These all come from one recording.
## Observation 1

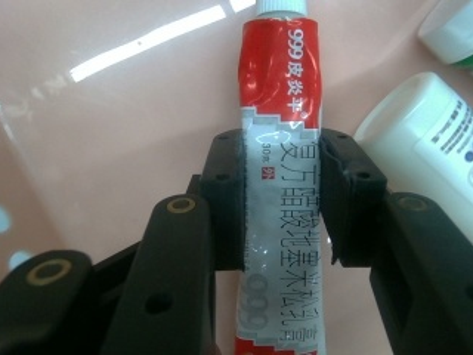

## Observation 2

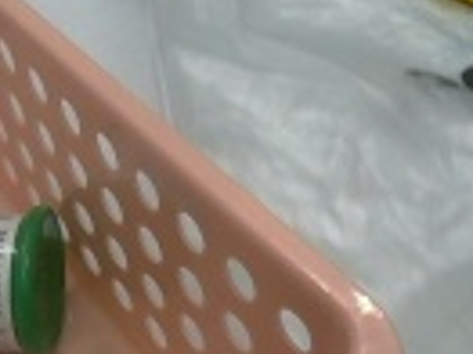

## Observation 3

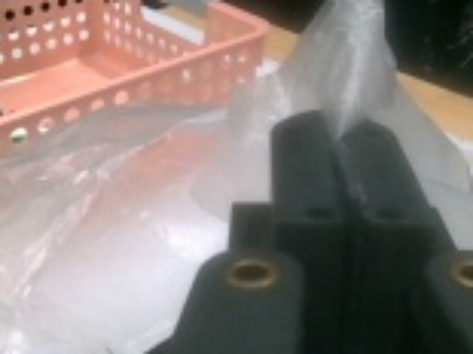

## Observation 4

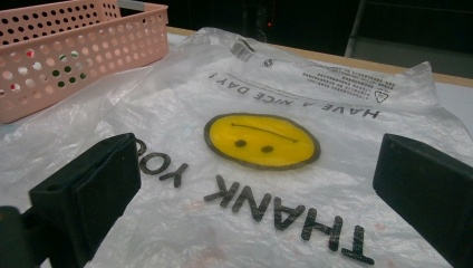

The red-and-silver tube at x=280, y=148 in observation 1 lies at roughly 0.09 meters from the camera.
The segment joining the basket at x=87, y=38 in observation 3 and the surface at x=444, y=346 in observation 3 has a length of 0.53 meters.
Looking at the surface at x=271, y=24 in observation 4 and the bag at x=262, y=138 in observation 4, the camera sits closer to the bag at x=262, y=138 in observation 4.
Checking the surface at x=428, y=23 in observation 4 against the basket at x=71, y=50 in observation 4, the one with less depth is the basket at x=71, y=50 in observation 4.
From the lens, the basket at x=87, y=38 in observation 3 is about 0.56 meters away.
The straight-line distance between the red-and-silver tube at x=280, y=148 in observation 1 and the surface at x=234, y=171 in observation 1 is 0.02 meters.
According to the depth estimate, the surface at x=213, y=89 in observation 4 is 0.33 meters from the camera.
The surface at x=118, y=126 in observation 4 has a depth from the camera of 0.27 meters.
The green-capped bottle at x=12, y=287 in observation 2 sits 0.19 meters from the camera.
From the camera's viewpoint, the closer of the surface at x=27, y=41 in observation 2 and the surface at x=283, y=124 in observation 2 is the surface at x=27, y=41 in observation 2.
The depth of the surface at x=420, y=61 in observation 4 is 1.35 meters.
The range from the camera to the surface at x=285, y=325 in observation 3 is 0.06 meters.
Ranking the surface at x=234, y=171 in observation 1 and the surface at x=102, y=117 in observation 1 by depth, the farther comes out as the surface at x=102, y=117 in observation 1.
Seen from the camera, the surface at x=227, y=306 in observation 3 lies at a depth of 0.07 meters.
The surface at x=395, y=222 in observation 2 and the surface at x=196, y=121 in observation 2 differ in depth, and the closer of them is the surface at x=395, y=222 in observation 2.
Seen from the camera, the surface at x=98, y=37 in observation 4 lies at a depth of 0.33 meters.
